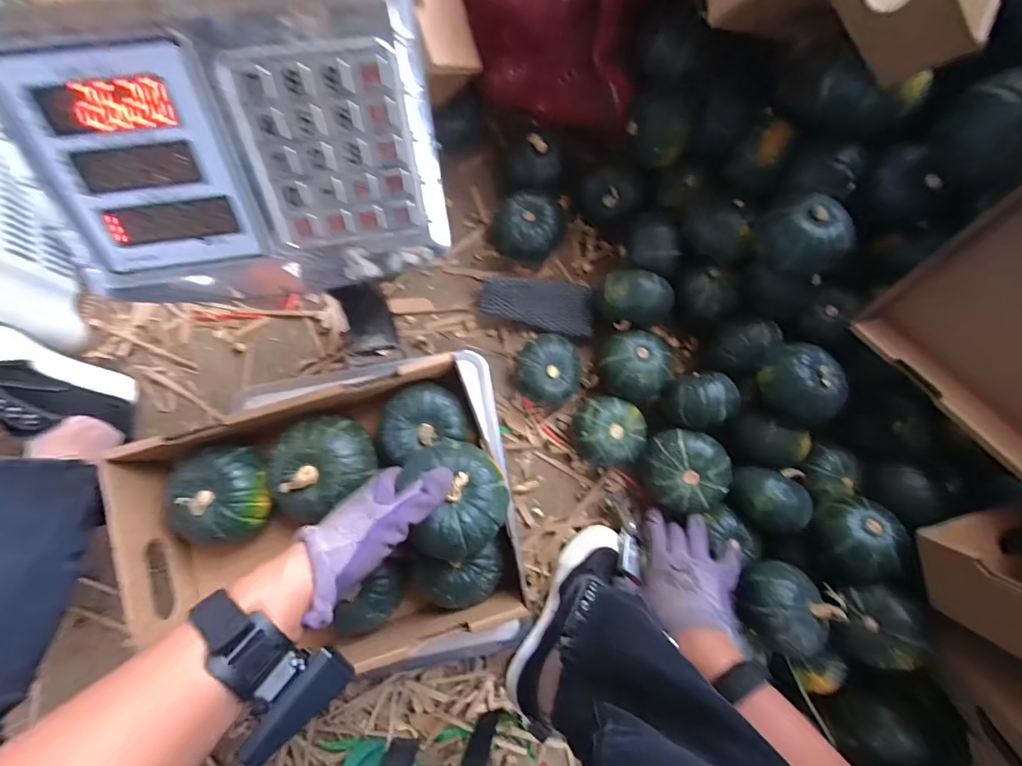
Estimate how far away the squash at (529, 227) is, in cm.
59.6
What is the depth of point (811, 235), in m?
0.451
